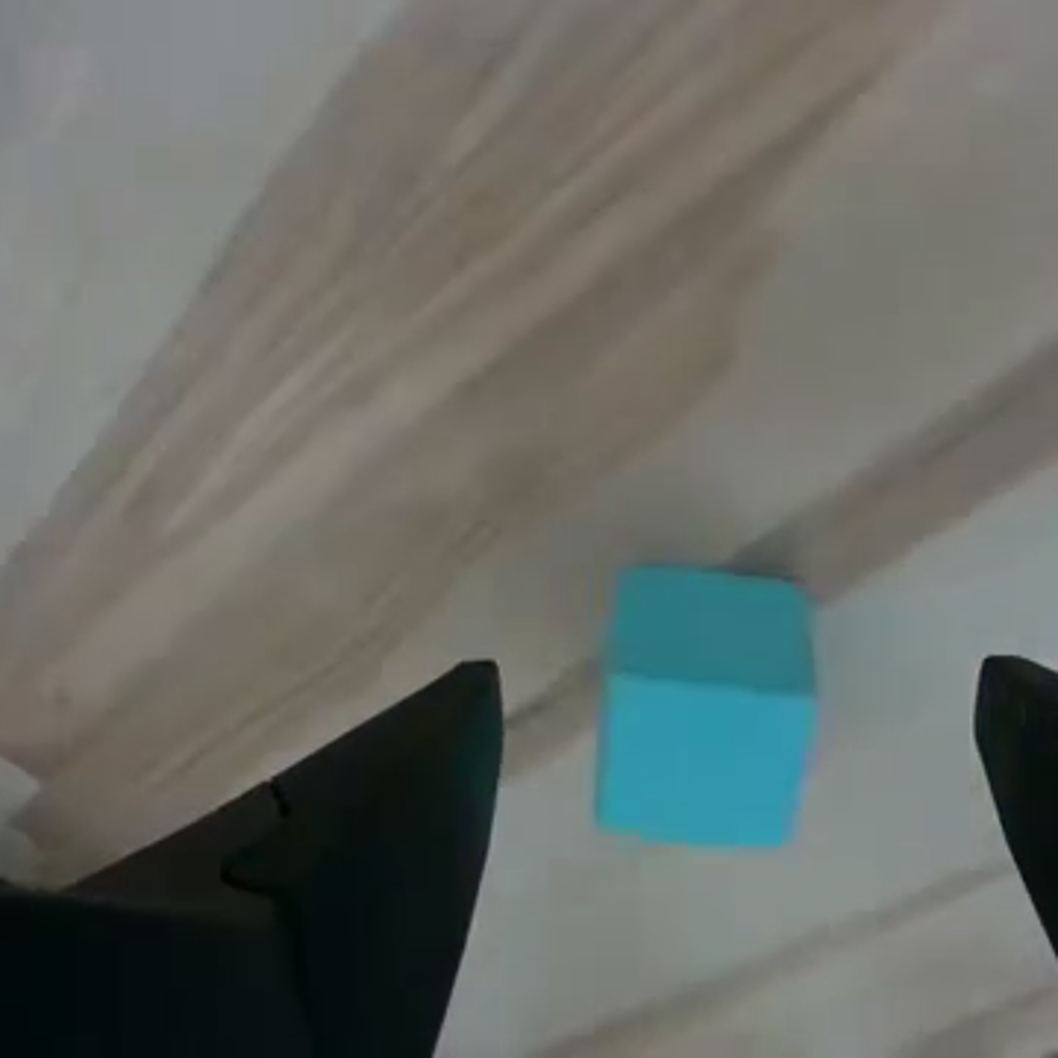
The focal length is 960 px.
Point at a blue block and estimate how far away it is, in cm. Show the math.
Position in the image: (706, 706)
Endpoints: (699, 844), (716, 571)
Size in the image = sqrt((716 - 699)^2 + (844 - 571)^2) = 274 px
Real size ≈ 4.2 cm
Distance from the camera = focal length * real size / size in the image = 960 * 4.2 / 274 = 14.7 cm
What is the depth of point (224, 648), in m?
0.17
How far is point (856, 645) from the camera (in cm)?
16.2
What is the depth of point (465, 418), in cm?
14.6
